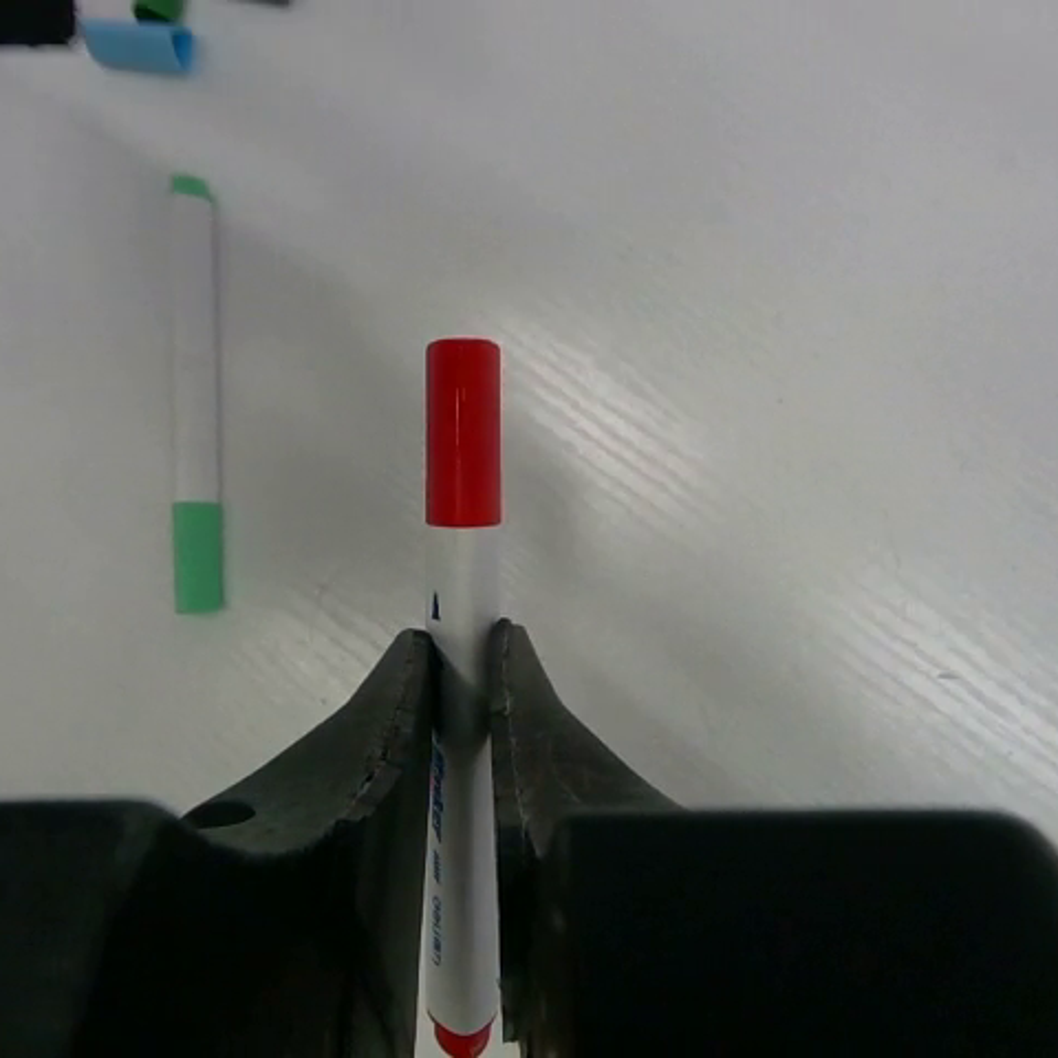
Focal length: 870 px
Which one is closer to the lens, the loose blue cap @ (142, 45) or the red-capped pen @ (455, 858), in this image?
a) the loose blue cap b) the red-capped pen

b)

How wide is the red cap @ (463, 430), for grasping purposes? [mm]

12 millimeters.

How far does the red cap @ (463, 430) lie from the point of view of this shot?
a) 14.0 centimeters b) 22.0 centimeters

a)

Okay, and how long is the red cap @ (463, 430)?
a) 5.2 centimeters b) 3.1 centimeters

b)

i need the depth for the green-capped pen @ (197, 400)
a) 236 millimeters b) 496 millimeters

a)

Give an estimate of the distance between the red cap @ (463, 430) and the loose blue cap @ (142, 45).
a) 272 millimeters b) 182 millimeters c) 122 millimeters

b)

